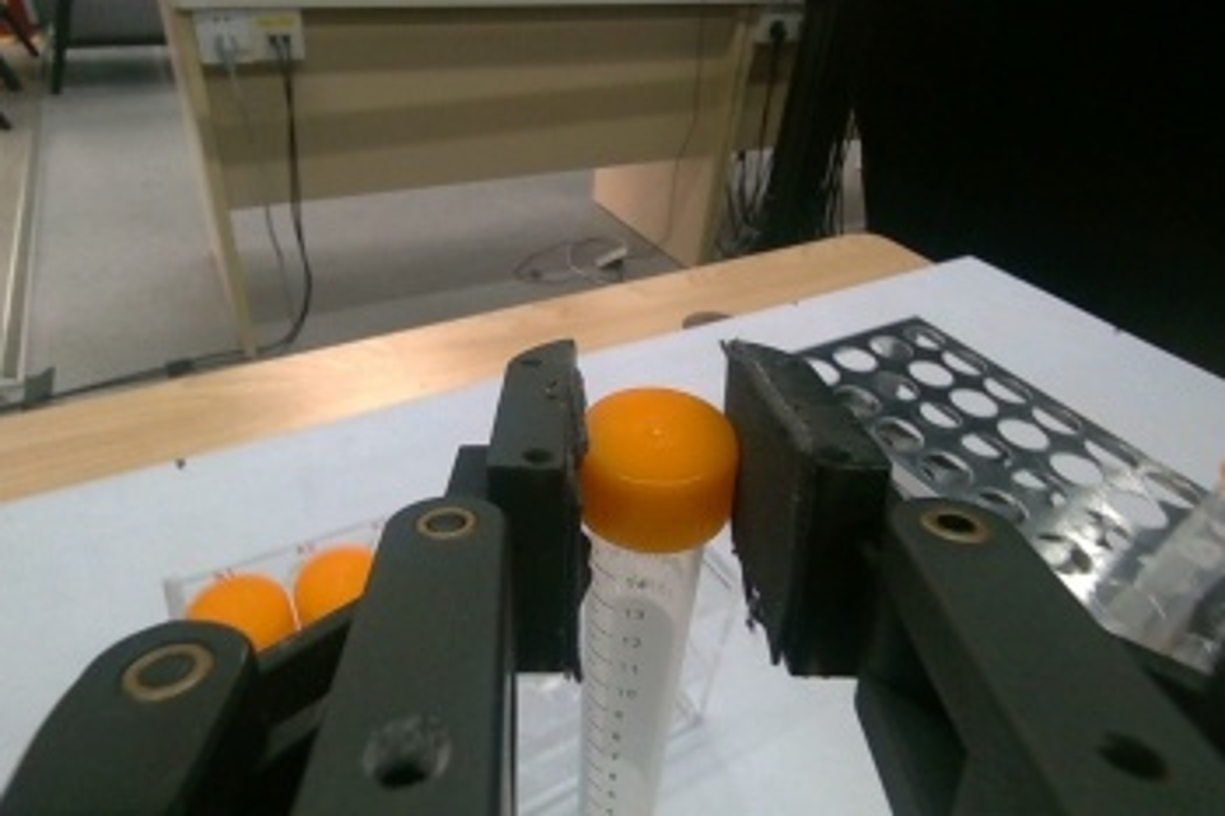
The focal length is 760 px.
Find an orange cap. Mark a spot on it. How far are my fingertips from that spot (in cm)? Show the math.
Where the fingertips would meet: at (638, 446), depth ≈ 11.4 cm
Orange cap: at (659, 467), depth ≈ 9.3 cm
Forward = object depth − fingertip depth = 9.3 − 11.4 = -2.1 cm
Right of the fingertips ≈ 0.1 cm
Down from the fingertips ≈ 0.1 cm
Distance = √(forward² + right² + down²) = √((-2.1)² + 0.1² + 0.1²) = 2.1 cm
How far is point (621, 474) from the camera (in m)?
0.09
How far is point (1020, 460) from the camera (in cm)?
28.9
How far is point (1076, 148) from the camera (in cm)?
110.2
